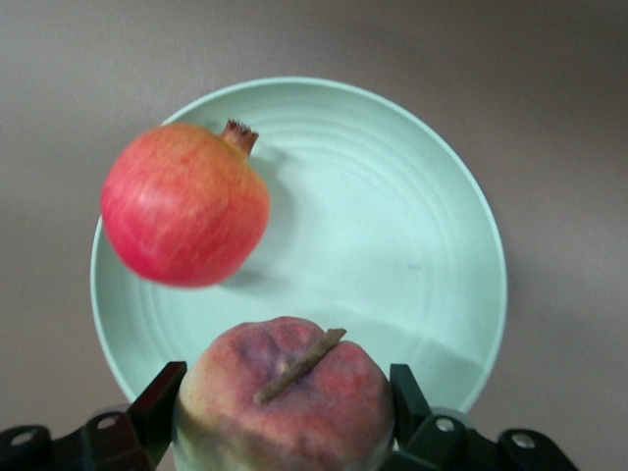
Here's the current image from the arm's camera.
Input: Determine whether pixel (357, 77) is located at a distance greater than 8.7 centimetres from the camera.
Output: Yes
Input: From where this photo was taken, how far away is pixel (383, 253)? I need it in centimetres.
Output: 22.1 centimetres
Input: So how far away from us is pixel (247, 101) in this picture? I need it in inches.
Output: 7.9 inches
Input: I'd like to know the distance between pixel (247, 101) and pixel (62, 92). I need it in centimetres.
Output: 12.7 centimetres
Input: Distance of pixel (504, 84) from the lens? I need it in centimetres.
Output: 20.8 centimetres
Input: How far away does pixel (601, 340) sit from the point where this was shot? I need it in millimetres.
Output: 215 millimetres
